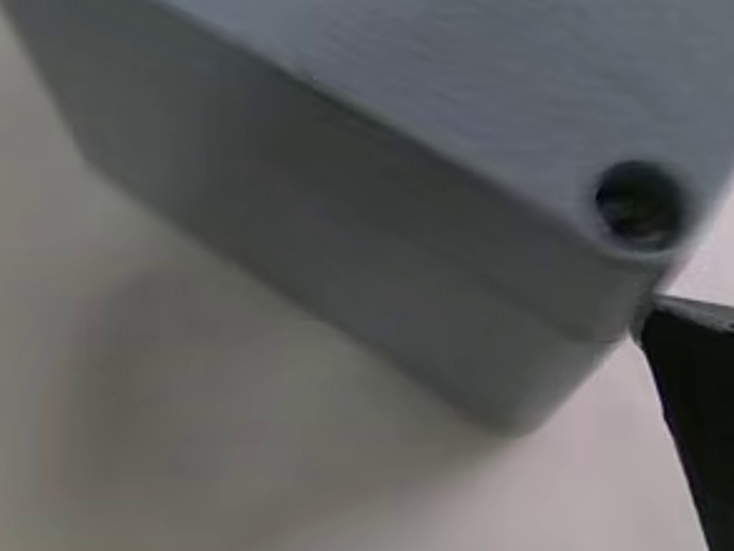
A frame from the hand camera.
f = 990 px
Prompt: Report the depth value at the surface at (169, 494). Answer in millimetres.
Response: 125

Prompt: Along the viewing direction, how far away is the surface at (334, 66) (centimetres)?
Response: 8.2

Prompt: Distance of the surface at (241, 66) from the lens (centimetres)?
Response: 8.6

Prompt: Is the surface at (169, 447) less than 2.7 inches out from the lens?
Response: No.

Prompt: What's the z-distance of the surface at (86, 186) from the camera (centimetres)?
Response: 14.0

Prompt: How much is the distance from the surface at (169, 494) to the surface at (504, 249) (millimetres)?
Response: 60

